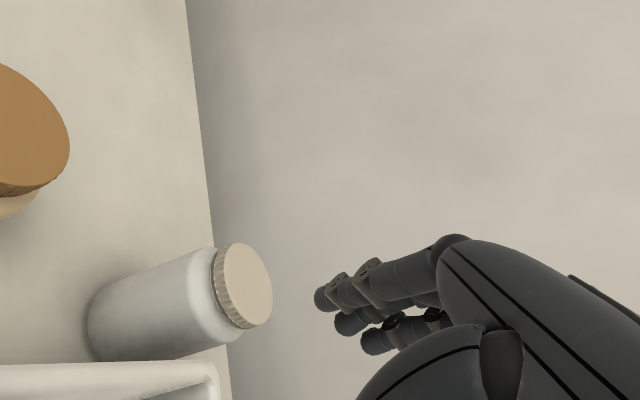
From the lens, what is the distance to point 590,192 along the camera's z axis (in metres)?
0.471

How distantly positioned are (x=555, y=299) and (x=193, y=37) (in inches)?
35.01

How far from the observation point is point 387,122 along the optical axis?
604 mm

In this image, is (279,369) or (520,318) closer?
(520,318)

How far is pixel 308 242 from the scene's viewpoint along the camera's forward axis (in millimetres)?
599

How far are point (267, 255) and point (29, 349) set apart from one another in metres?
0.353

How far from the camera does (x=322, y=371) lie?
0.535 meters

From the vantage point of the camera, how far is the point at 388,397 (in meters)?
0.077

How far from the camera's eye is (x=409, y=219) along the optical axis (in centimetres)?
54.8

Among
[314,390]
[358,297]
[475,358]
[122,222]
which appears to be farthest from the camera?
[314,390]

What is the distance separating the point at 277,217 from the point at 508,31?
40.7 cm

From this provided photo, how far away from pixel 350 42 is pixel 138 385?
1.922 ft

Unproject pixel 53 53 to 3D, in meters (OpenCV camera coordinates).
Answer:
(-0.252, -0.139, 0.405)

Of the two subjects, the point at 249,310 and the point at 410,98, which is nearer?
the point at 249,310

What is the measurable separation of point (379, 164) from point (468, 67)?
17.7 cm

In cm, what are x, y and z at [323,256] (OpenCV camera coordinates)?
(0.5, 7.7, 58.2)

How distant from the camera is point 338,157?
0.621 m

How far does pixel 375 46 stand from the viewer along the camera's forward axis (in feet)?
2.144

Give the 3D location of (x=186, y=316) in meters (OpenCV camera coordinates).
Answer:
(-0.093, 0.081, 0.299)

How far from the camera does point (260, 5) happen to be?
31.14 inches

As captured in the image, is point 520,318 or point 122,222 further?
point 122,222

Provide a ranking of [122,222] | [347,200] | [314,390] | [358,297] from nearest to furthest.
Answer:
1. [358,297]
2. [122,222]
3. [314,390]
4. [347,200]

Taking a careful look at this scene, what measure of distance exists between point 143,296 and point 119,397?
80 mm
